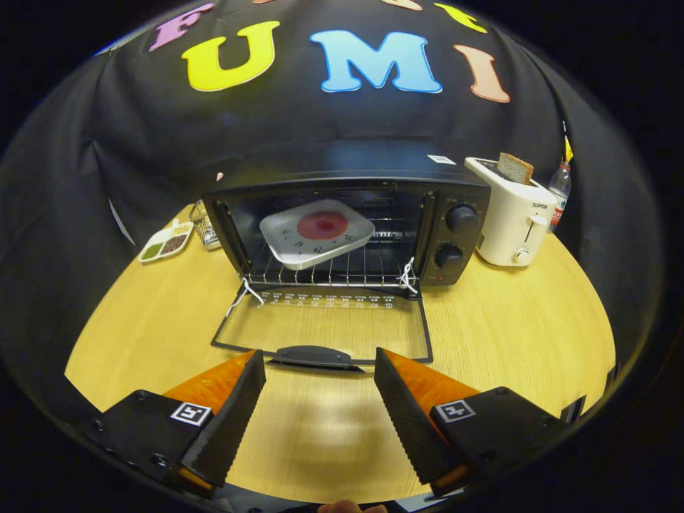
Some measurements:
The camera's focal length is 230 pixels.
> Point to the worktop, then give the depth in meters. Not visible? Then just say n/a.
146,321, 0.26 meters
> Locate the small divided dish with one point. Not visible? Then just say n/a.
166,241
> Point to a tilted pale plate, then give the depth in meters. Not visible? Then just say n/a.
316,231, 0.34 meters
